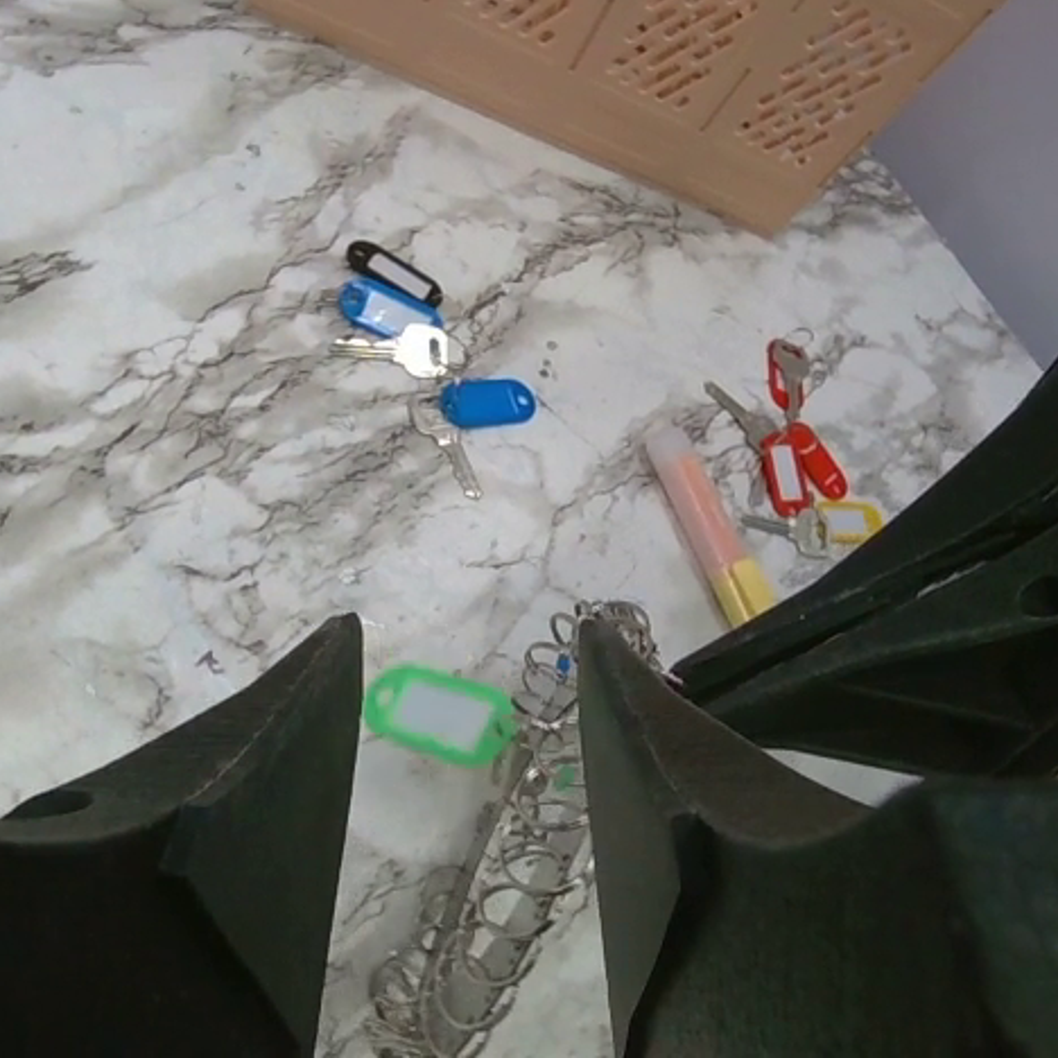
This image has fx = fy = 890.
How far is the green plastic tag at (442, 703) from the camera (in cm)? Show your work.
Real span: about 3.2 cm
Edges: (427, 754), (451, 674)
Span in the image = sqrt((451 - 427)^2 + (754 - 674)^2) = 84 px
Distance from the camera = focal length * real span / span in the image = 890 * 3.2 / 84 = 33.9 cm
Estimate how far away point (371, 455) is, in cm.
37.0
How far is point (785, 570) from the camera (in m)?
0.441
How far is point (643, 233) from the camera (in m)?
0.500
